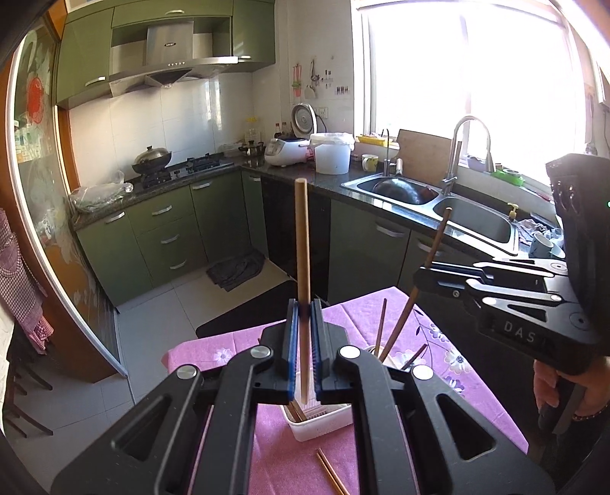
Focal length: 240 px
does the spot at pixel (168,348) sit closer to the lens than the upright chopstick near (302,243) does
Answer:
no
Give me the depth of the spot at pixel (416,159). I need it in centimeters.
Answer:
111.5
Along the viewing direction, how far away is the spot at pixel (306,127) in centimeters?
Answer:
143.7
